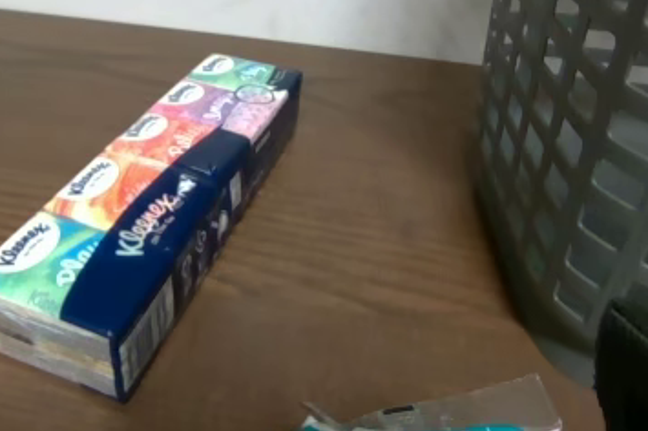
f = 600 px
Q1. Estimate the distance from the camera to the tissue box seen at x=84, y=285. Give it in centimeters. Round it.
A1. 25

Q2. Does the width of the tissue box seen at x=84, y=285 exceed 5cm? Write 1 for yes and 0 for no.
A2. 1

